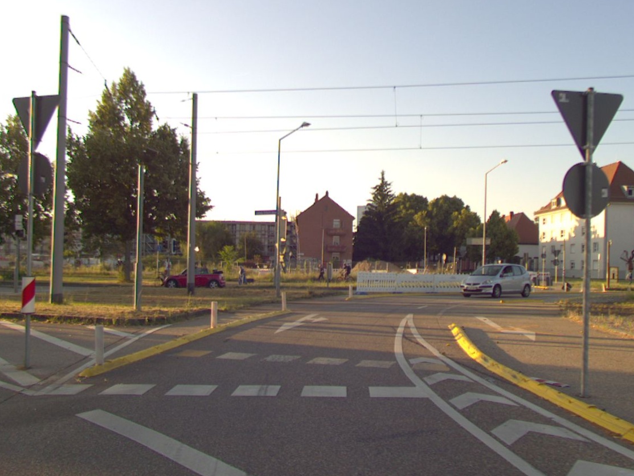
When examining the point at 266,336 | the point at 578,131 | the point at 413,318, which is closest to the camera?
the point at 578,131

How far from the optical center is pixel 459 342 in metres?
10.2

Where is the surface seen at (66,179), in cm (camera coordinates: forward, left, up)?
(3722, 1634, 372)

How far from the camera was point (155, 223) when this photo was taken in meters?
39.6

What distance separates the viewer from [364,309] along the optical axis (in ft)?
61.7

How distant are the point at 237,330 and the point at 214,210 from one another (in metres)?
33.3

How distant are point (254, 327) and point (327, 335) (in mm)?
2218

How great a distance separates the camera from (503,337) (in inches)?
429

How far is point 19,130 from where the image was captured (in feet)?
147

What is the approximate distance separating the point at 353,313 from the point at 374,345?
727 centimetres

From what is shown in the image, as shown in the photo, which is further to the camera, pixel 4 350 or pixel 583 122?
pixel 4 350

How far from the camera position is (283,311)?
1781 centimetres

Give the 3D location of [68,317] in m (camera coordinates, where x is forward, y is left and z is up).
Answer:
(13.12, 5.78, -1.80)

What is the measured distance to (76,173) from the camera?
3935cm

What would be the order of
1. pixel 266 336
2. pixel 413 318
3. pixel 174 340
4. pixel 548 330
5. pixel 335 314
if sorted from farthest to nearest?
pixel 335 314
pixel 413 318
pixel 548 330
pixel 266 336
pixel 174 340

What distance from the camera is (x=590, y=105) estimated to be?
609 centimetres

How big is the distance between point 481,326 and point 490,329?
0.68m

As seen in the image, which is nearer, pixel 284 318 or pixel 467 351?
pixel 467 351

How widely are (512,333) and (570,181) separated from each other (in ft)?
19.6

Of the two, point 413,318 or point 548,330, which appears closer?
point 548,330

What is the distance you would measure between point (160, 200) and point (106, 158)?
5.16 m

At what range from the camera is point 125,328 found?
40.4 ft

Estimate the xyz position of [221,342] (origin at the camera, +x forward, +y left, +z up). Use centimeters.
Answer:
(1016, 171, -183)
